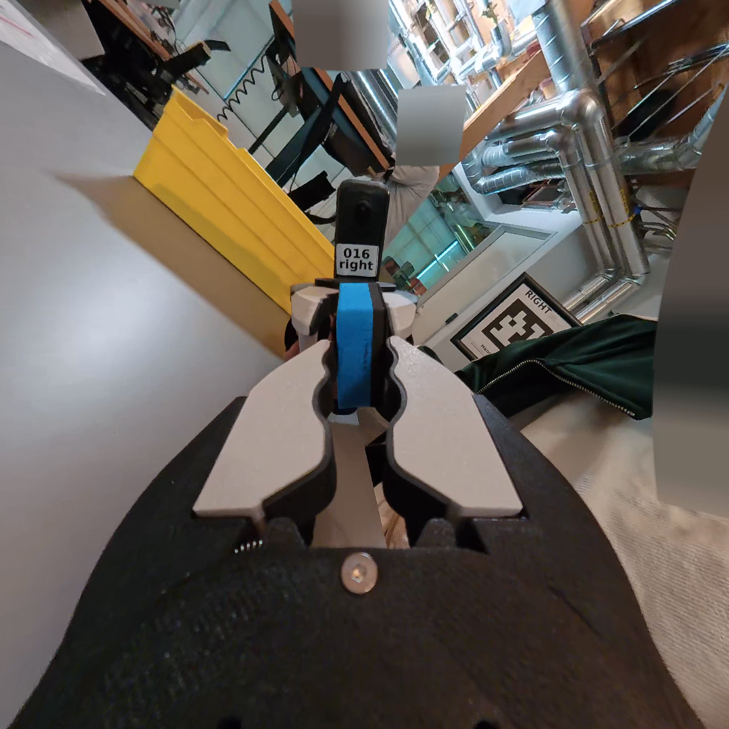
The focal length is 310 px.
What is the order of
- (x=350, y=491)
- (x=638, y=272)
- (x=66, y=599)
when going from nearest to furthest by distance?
1. (x=66, y=599)
2. (x=350, y=491)
3. (x=638, y=272)

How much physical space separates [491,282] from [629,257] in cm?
117.2

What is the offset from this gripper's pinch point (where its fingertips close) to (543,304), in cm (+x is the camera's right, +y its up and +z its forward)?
(55.6, 17.6, 80.6)

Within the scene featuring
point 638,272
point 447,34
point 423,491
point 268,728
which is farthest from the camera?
point 447,34

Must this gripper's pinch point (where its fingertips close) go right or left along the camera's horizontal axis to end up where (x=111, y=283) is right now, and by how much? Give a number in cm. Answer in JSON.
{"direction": "left", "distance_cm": 16.5}

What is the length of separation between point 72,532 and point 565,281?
12.254ft

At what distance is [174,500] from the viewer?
6.5cm

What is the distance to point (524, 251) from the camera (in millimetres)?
3365

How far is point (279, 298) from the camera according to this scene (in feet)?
1.40

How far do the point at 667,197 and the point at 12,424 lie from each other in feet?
12.08

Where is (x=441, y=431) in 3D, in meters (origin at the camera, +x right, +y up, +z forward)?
(0.020, -0.018, 0.081)

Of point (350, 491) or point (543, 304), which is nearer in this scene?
point (350, 491)

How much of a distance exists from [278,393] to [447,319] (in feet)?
11.34

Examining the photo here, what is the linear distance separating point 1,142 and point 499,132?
346.2cm

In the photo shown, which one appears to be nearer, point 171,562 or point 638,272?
point 171,562

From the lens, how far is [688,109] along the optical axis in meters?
2.31

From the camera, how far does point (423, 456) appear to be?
0.07 m

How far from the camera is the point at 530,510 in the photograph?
63 mm

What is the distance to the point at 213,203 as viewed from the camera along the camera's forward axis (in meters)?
0.36

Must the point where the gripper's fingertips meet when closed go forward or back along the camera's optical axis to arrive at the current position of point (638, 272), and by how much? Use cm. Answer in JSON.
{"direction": "forward", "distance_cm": 246.7}

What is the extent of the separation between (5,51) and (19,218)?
12.13 inches

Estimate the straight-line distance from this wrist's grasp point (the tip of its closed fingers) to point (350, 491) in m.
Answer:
0.16

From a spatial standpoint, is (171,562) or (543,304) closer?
(171,562)

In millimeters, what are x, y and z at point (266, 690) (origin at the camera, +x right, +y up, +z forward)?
(-12, -41, 39)

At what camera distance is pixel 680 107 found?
7.699 ft

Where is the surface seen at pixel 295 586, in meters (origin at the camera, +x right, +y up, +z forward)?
(-0.011, -0.035, 0.048)

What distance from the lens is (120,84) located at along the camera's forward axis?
280.3 centimetres
